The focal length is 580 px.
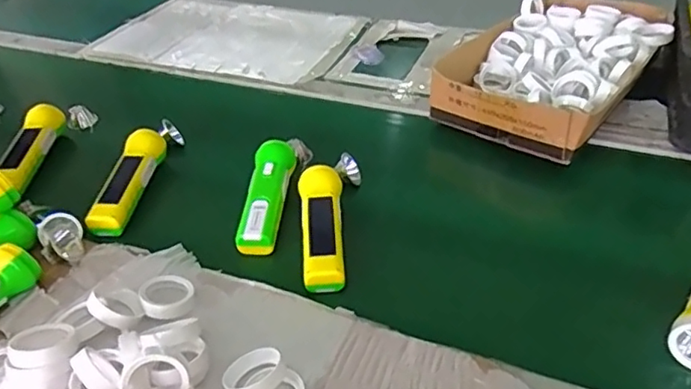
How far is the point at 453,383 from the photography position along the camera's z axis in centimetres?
49.6

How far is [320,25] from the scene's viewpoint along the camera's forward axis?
1011 millimetres

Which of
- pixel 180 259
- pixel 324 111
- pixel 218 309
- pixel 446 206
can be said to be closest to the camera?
pixel 218 309

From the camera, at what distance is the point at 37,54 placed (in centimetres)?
103.9

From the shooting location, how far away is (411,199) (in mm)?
783

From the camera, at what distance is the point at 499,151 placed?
0.779 meters

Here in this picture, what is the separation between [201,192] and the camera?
0.784m

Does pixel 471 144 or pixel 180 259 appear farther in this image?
pixel 471 144

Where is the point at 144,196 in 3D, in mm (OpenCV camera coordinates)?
(-255, 2, 735)

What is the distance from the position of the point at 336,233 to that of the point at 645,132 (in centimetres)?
42.4

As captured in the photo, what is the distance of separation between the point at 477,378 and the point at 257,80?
58.4 centimetres

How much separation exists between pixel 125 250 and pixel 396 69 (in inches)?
20.17

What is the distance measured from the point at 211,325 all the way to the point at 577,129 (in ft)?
1.470

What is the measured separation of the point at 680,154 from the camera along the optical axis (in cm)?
69.8

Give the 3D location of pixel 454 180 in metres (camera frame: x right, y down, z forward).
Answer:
(0.147, -0.019, 0.783)

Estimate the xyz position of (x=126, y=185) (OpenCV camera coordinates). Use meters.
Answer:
(-0.265, -0.011, 0.699)

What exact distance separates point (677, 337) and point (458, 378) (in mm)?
190

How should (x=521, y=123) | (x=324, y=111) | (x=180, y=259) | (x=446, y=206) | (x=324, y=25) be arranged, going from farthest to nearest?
1. (x=324, y=25)
2. (x=324, y=111)
3. (x=446, y=206)
4. (x=521, y=123)
5. (x=180, y=259)

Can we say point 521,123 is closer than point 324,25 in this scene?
Yes

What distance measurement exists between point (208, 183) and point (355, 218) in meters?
0.208

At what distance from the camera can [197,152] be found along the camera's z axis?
81.1 cm

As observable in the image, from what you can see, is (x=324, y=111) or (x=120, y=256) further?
(x=324, y=111)

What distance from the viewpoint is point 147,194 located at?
2.423ft
